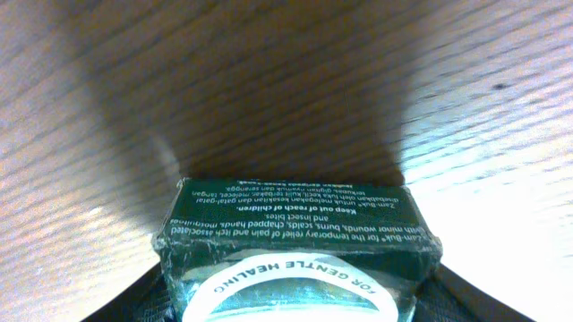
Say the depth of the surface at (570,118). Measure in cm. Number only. 7
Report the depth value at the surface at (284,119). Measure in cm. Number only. 7
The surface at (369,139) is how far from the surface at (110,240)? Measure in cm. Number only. 9
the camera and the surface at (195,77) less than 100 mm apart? Yes.
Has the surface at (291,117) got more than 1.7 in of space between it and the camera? Yes.
